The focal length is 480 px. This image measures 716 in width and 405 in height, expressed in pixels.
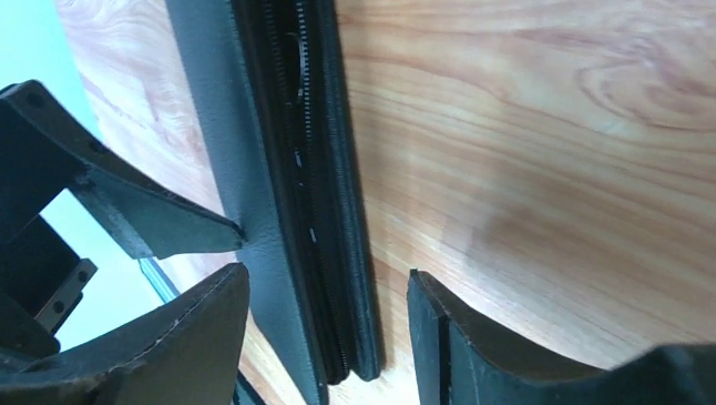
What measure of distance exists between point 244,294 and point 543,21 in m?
0.107

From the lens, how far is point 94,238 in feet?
2.563

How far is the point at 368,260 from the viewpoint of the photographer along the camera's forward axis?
0.199 meters

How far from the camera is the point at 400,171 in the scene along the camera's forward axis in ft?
0.538

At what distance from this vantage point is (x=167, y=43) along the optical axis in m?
0.303

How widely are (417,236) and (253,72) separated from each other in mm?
82

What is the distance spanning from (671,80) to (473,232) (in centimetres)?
6.8

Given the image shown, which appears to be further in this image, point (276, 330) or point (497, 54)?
point (276, 330)

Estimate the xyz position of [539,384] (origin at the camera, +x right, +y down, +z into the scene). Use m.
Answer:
(0.019, 0.019, 0.049)

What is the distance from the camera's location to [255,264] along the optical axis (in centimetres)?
23.5

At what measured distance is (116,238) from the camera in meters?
0.242

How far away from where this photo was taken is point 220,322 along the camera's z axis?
0.379ft

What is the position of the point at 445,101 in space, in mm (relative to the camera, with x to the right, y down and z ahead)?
(25, -29, 137)

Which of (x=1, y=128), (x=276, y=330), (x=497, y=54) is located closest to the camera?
(x=497, y=54)

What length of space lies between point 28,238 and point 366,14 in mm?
189

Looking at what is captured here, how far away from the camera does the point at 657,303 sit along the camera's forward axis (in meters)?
0.108

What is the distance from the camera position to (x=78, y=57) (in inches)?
22.82

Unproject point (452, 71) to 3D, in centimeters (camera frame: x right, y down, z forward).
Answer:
(2.6, -3.6, 13.1)

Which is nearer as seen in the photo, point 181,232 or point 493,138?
point 493,138

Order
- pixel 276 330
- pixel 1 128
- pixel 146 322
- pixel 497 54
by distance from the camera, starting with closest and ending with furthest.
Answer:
pixel 146 322 < pixel 497 54 < pixel 1 128 < pixel 276 330

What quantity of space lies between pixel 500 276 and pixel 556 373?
0.081 m

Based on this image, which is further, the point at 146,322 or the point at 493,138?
the point at 493,138

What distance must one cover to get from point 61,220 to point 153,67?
525mm
